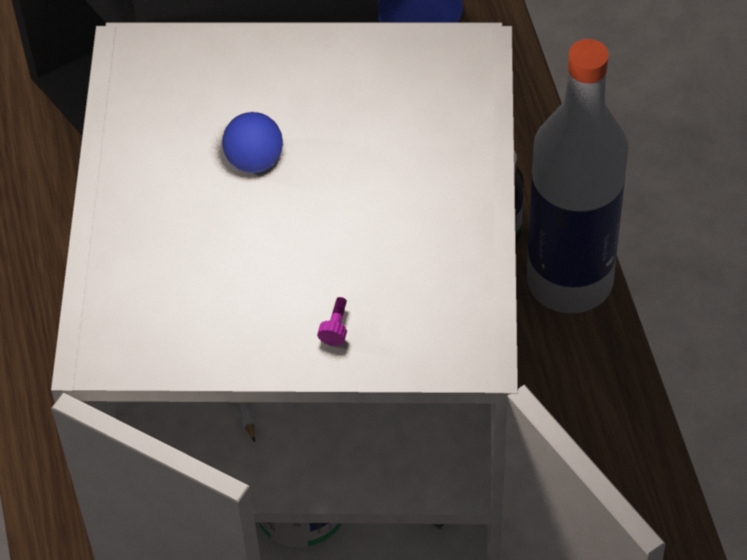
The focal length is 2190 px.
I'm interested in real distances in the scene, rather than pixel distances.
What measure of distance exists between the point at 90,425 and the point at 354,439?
0.828 feet

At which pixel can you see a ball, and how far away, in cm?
(252,142), 151.3 cm

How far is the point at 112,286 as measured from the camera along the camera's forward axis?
4.903ft

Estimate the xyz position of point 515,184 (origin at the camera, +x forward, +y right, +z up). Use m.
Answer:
(1.870, 0.121, 0.082)

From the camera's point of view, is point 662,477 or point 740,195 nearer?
point 662,477

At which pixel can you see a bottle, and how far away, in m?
[577,191], 1.749 m

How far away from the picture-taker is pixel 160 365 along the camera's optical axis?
4.781 feet

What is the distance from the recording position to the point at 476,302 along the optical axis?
4.852ft

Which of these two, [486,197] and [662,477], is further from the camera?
[662,477]

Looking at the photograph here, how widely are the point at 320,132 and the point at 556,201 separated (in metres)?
0.28

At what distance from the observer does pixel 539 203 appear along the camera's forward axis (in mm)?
1793

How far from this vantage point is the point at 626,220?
3043 millimetres

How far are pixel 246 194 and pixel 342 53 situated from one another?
0.14 m

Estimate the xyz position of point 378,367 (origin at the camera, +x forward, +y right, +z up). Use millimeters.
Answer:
(1452, 4, -58)

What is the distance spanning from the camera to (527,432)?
4.732 ft

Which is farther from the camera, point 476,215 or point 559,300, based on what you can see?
point 559,300

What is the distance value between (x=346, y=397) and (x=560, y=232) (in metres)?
0.41

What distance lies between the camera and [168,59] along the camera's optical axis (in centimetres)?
160.7

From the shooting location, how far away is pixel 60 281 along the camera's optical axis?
6.324ft
